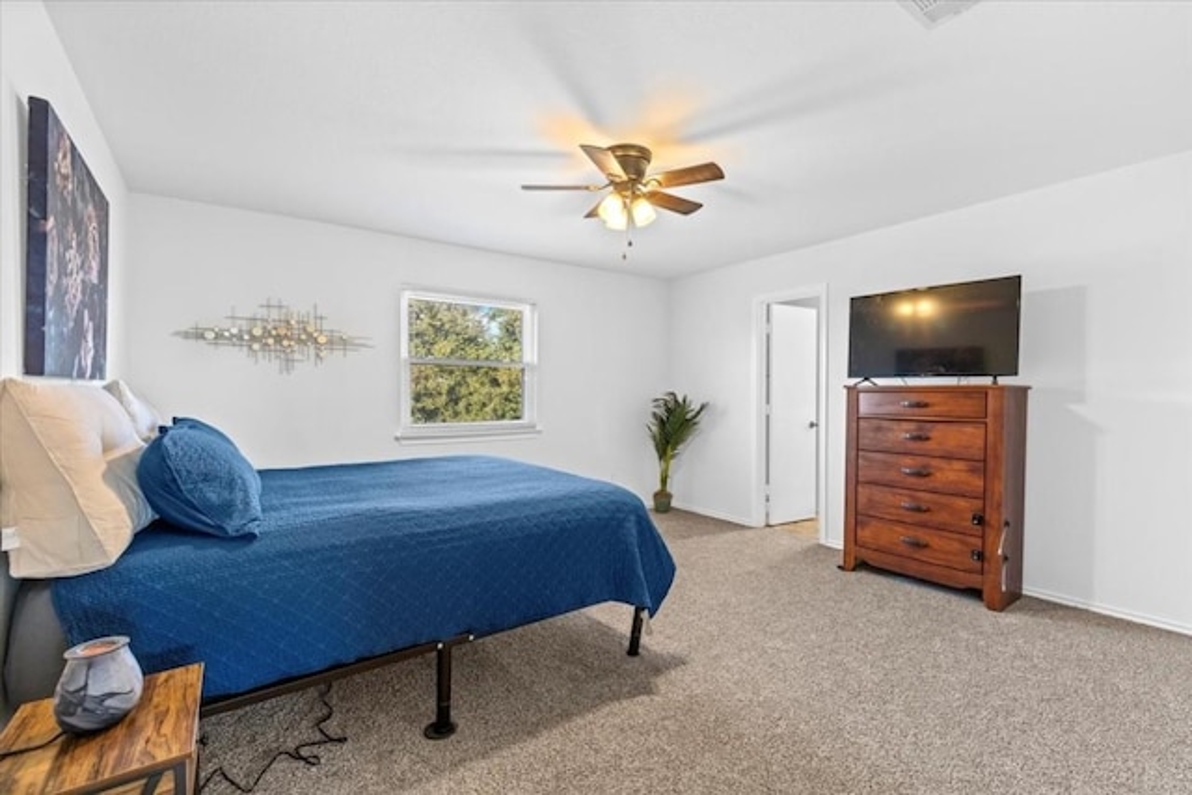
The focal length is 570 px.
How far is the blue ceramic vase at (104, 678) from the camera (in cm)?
113.7
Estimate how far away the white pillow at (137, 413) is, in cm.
227.1
